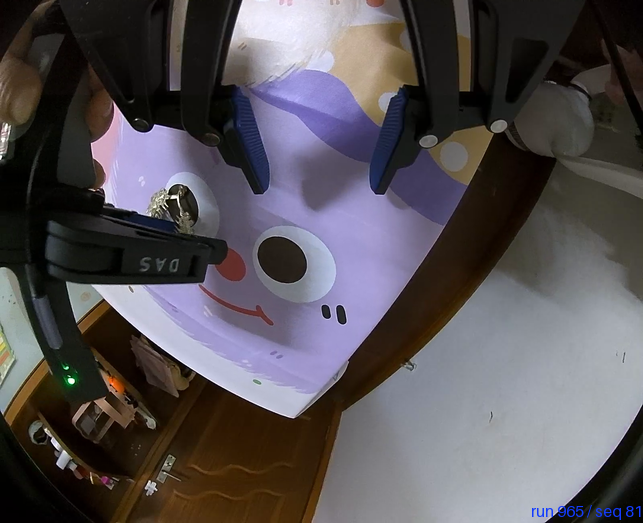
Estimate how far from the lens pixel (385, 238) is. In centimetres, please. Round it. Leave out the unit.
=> 16
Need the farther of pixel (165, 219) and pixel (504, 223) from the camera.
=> pixel (504, 223)
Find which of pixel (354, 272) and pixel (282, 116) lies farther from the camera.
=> pixel (354, 272)
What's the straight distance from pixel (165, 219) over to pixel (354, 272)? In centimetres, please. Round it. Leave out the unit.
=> 17
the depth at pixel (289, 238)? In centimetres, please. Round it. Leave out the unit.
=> 18
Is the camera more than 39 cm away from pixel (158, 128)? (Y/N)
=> N
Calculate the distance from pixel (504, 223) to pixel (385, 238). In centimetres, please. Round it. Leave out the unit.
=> 85
